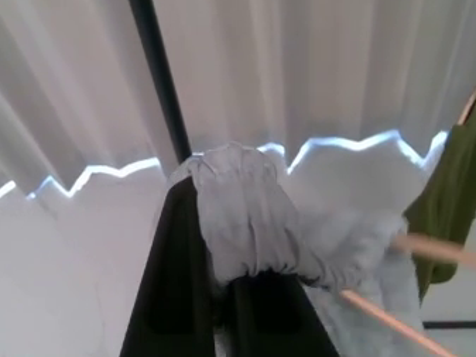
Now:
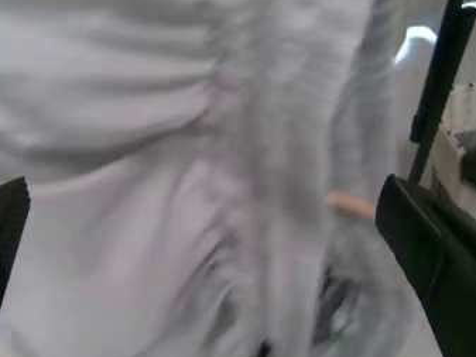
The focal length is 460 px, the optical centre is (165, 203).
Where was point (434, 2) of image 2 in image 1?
out of view
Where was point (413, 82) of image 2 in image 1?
out of view
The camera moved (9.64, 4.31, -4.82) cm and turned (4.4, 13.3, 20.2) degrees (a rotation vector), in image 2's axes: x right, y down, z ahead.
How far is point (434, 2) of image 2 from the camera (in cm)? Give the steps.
Same point in image 1: out of view, so can't triangulate
Depth by eye ≈ 156.2 cm
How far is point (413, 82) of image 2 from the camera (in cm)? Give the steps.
Same point in image 1: out of view, so can't triangulate
Depth by eye ≈ 154.8 cm
